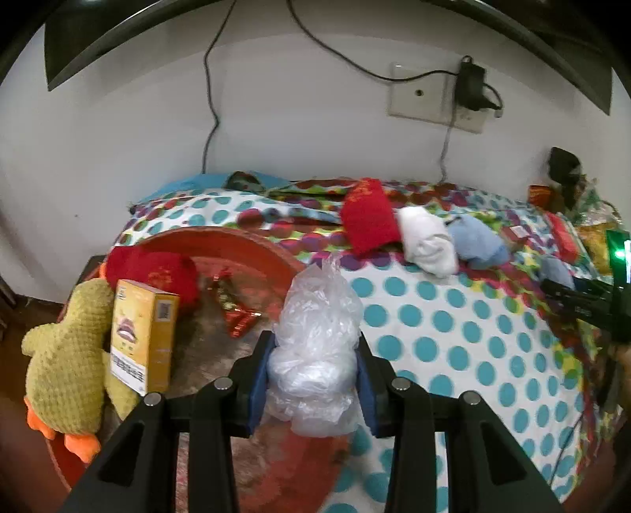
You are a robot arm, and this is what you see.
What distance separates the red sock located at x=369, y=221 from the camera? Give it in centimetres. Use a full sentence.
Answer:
From the lens, the red sock located at x=369, y=221 is about 24.7 cm away.
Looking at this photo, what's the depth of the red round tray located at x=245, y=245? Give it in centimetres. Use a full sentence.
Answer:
The estimated depth of the red round tray located at x=245, y=245 from the camera is 23.5 cm.
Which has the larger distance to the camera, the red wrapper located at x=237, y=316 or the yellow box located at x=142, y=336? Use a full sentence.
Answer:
Between the red wrapper located at x=237, y=316 and the yellow box located at x=142, y=336, the greater distance from the camera belongs to the red wrapper.
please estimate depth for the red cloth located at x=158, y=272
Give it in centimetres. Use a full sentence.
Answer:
In this image, the depth of the red cloth located at x=158, y=272 is roughly 18.6 cm.
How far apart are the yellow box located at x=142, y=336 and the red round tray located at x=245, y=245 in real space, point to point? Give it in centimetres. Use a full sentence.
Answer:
Measured point to point, the yellow box located at x=142, y=336 and the red round tray located at x=245, y=245 are 13.2 cm apart.
